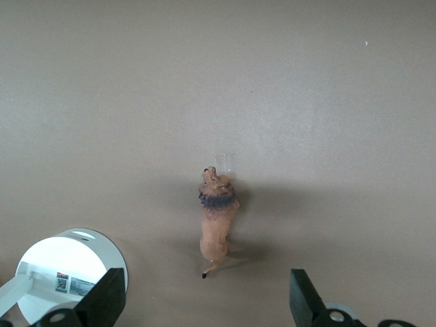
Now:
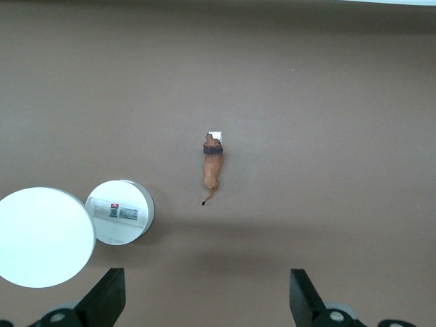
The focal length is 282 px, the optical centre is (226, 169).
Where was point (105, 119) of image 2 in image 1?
[53, 133]
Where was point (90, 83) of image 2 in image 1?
[31, 76]
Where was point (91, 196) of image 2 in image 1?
[24, 260]
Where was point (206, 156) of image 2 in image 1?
[205, 209]
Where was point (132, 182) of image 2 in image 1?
[91, 237]
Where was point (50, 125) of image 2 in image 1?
out of view
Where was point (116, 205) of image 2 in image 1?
[65, 275]
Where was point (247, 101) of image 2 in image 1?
[282, 102]
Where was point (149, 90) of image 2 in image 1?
[119, 85]
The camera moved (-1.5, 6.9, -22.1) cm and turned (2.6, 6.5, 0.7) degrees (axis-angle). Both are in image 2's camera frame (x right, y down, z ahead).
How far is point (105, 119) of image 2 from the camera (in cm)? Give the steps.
Match in image 1: (53, 133)
Lens distortion: small
Corrected for the turn = (53, 133) rotated by (-2.6, -6.5, -0.7) degrees = (6, 146)
Disparity in x = 6 − 105 = -99 px
Pixels from centre = 6 − 226 = -220 px
Depth = (focal length × move right − pixels from centre × move ahead) / disparity = (282 × (-1.5) − (-220) × (-22.1)) / (-99) = (-423 − 4862) / (-99) = -5285 / (-99) = 53.4 cm
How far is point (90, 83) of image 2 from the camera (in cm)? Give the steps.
Match in image 1: (31, 76)
Lens distortion: small
Corrected for the turn = (31, 76) rotated by (-2.6, -6.5, -0.7) degrees = (-18, 85)
Disparity in x = -18 − 90 = -108 px
Pixels from centre = -18 − 226 = -244 px
Depth = (focal length × move right − pixels from centre × move ahead) / disparity = (282 × (-1.5) − (-244) × (-22.1)) / (-108) = (-423 − 5392.4) / (-108) = -5815.4 / (-108) = 53.8 cm
